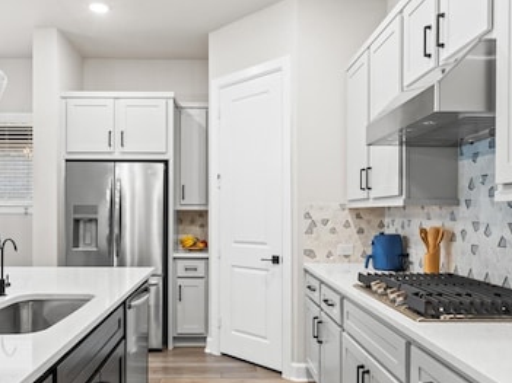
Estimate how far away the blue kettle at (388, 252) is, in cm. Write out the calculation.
Opposite edges: (366, 256), (407, 256)
Real span: about 27.2 cm
Apparent span = 407 - 366 = 41 px
Focal length: about 490 px
Distance from the camera = focal length * real span / apparent span = 490 * 27.2 / 41 = 325.1 cm
